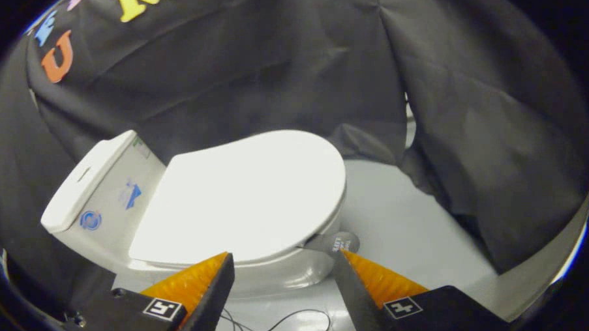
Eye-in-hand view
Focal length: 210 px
Input: Please tell me the depth of the spot at pixel (164,100) as seen from the camera.
Output: approx. 84.1 cm
Input: Compare the depth of the spot at pixel (337,98) and the spot at pixel (119,200); which is closer to the camera?
Output: the spot at pixel (119,200)
Input: Depth of the spot at pixel (217,160) from the viewer?
Output: approx. 48.5 cm
Input: Quick one: depth of the spot at pixel (161,199)?
Output: approx. 42.7 cm
